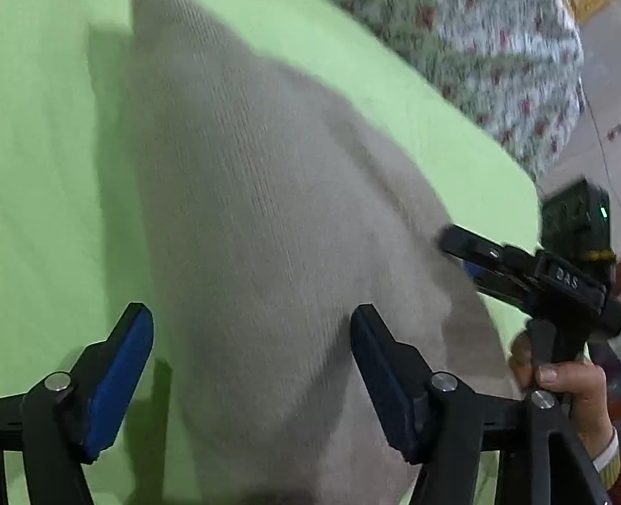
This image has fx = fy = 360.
The depth of pixel 57,323 is 12.0 centimetres.
The camera sees pixel 403,85 at a depth of 51.3 centimetres.
The distance of pixel 138,94 from pixel 53,263 is about 8.6 centimetres.
Pixel 138,94 lies at roughly 14.1 centimetres from the camera.
